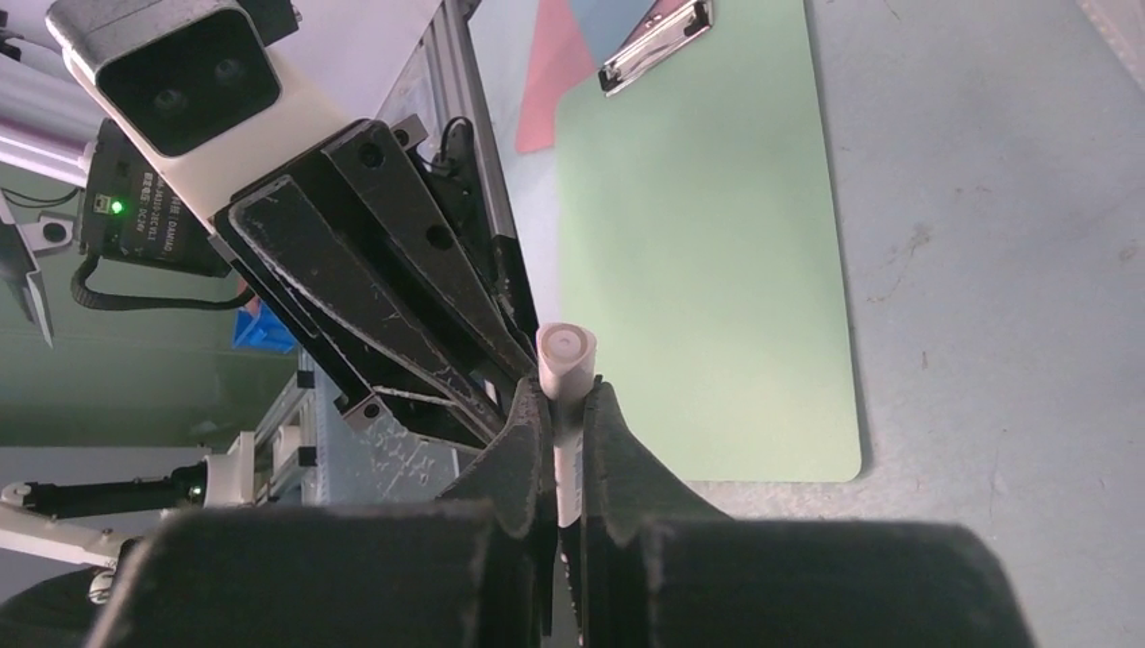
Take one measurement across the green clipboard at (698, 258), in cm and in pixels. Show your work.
True size ≈ 28.1 cm
Edge pixels: (675, 52), (723, 480)
Size in the image = √((723 - 675)² + (480 - 52)²) = 431 px
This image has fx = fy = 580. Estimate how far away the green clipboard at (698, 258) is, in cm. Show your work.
Depth = focal length · true size / size in the image = 580 · 28.1 / 431 = 37.8 cm
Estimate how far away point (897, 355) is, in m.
0.264
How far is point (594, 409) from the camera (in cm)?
11.8
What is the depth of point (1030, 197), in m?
0.233
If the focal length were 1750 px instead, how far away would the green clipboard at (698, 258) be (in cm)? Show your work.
Depth = focal length · true size / size in the image = 1750 · 28.1 / 431 = 114.1 cm
